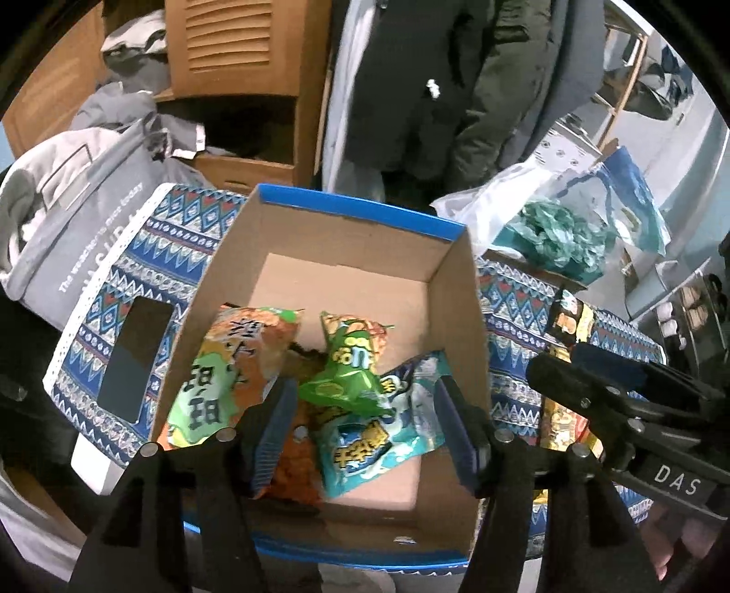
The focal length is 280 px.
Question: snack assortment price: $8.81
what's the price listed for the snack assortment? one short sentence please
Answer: the snack assortment costs $8.81.

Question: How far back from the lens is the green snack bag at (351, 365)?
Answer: 224 millimetres.

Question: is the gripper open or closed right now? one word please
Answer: open

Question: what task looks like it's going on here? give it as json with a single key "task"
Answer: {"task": "moving snack bags into or out of a cardboard box"}

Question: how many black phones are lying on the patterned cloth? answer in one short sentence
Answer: there is one black phone on the cloth.

